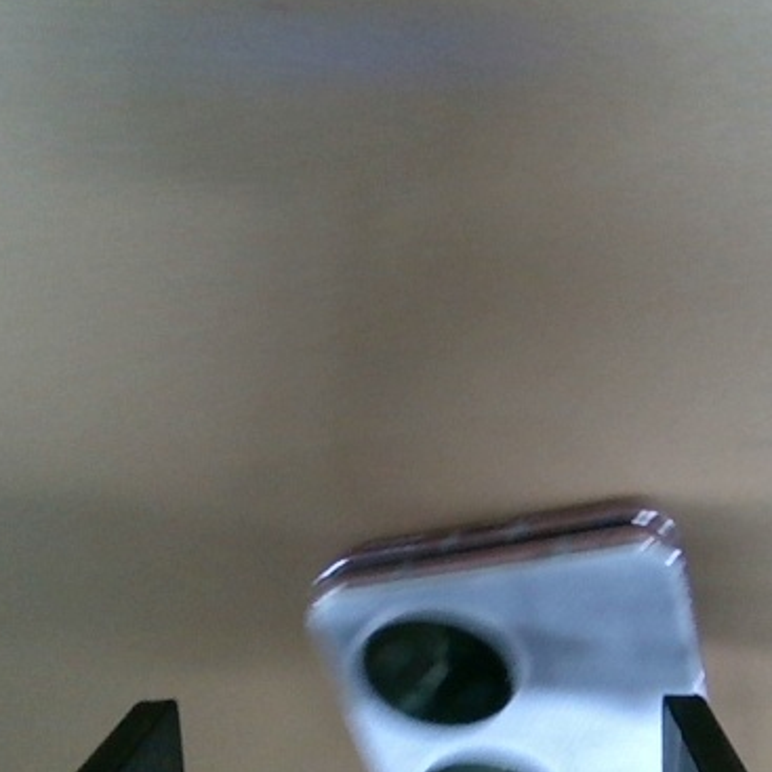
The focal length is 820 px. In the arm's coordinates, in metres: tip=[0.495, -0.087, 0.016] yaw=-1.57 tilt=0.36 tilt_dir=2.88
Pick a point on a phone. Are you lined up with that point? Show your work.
Phone: at (514, 680)
Spot straight below the gripper: (432, 656)
Offset right in the picture ≈ 0.017 m
Offset up in the picture ≈ -0.006 m
Picture right, in the arm's axes = (cos(yaw), sin(yaw)) = (cos(-1.57), sin(-1.57)) = (0.001, -1.000)
Picture up, in the arm's axes = (-sin(yaw), cos(yaw)) = (1.000, 0.001)
Move = offset right · picture right + offset up · picture up = 0.017 · (0.001, -1.000) + (-0.006) · (1.000, 0.001) = (-0.006, -0.017) m
Goal = tip + move = (0.495, -0.087) + (-0.006, -0.017) = (0.489, -0.104) m
Distance to move = √((-0.006)² + (-0.017)²) = 0.018 m
Lined up (within 0.02 m)? 0.018 < 0.02, so yes
